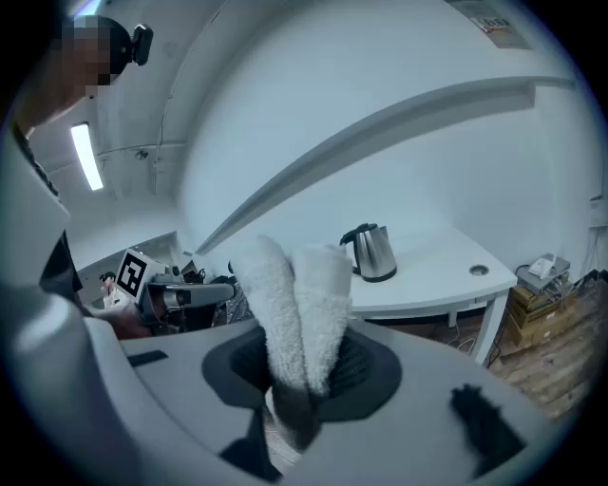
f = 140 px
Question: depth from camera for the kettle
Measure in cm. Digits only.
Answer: 49.4

